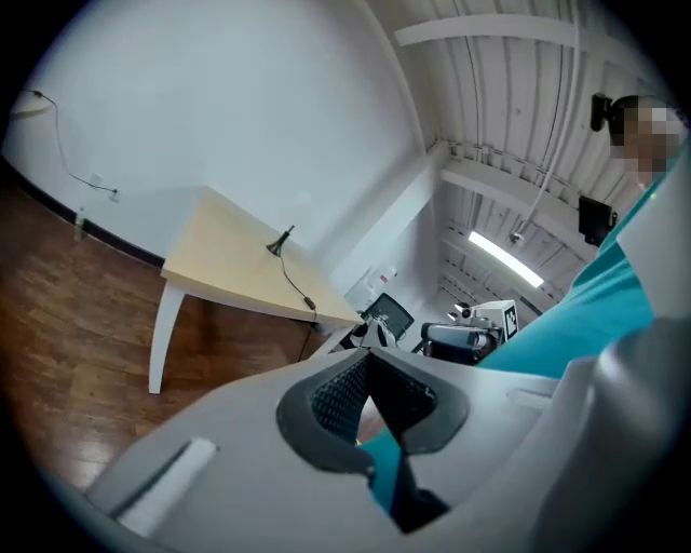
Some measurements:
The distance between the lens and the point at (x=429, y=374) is 6.3 centimeters.
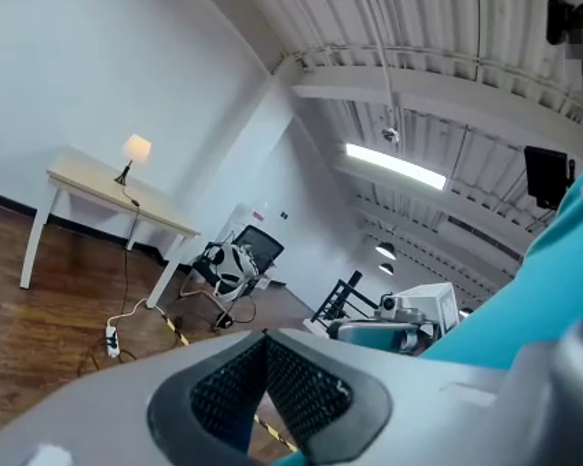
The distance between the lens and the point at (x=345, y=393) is 5.7 centimeters.
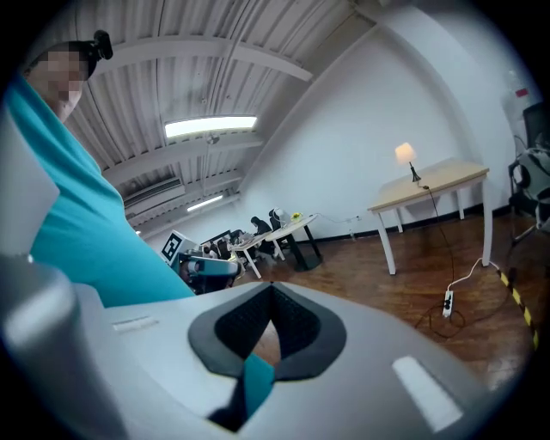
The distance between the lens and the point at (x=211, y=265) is 24.9 centimeters.
